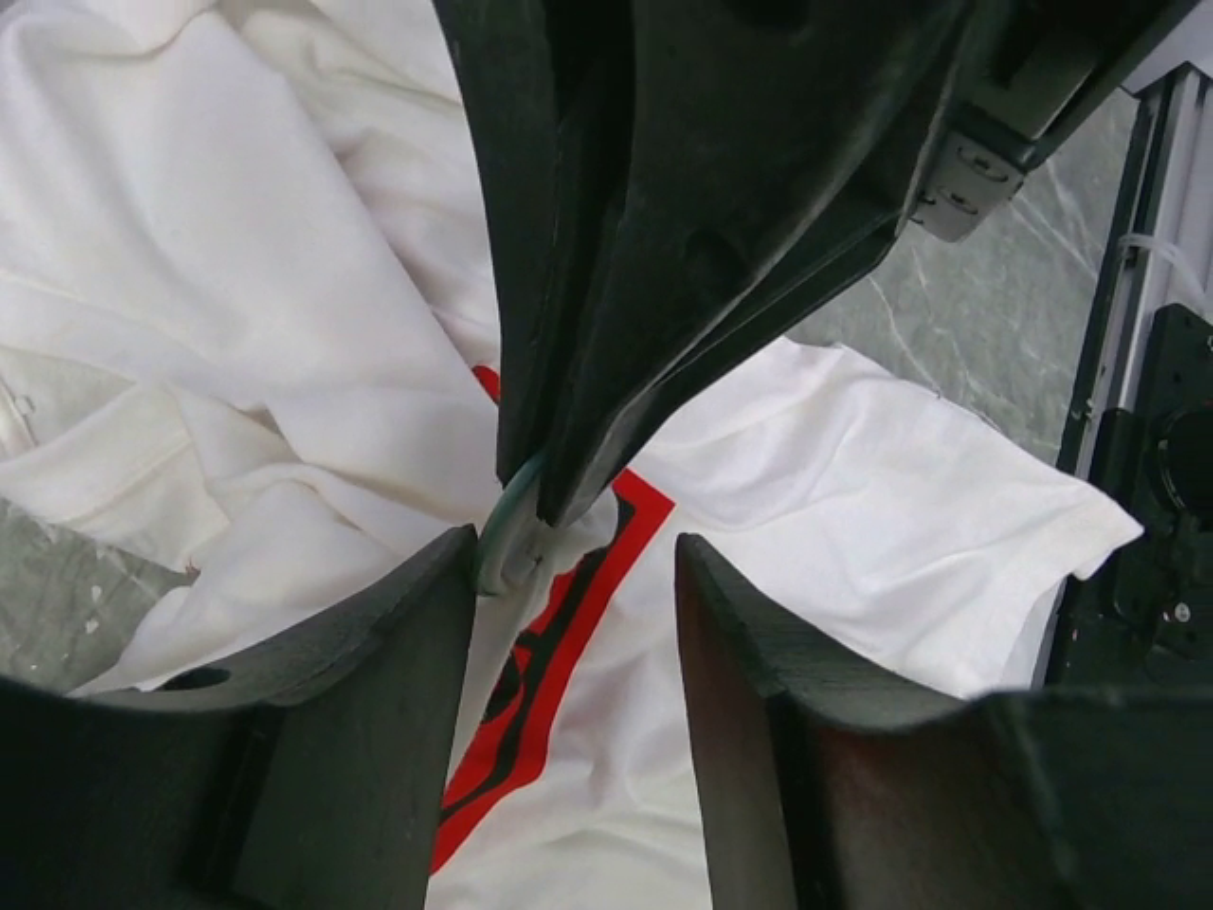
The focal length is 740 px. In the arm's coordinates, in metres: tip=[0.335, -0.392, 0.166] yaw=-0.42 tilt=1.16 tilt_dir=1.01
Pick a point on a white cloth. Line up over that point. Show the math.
White cloth: at (247, 275)
Going straight down, the gripper lands at: (479, 596)
Offset right in the image ≈ -0.090 m
Offset up in the image ≈ 0.108 m
Image right, in the arm's axes = (cos(yaw), sin(yaw)) = (cos(-0.42), sin(-0.42)) = (0.913, -0.408)
Image up, in the arm's axes = (-sin(yaw), cos(yaw)) = (0.408, 0.913)
Move = offset right · image right + offset up · image up = -0.090 · (0.913, -0.408) + 0.108 · (0.408, 0.913) = (-0.038, 0.135) m
New position = tip + move = (0.335, -0.392) + (-0.038, 0.135) = (0.297, -0.257) m
Length of the move = √((-0.038)² + 0.135²) = 0.140 m
Lined up to begin with (within 0.02 m)? 0.140 ≥ 0.02, so no
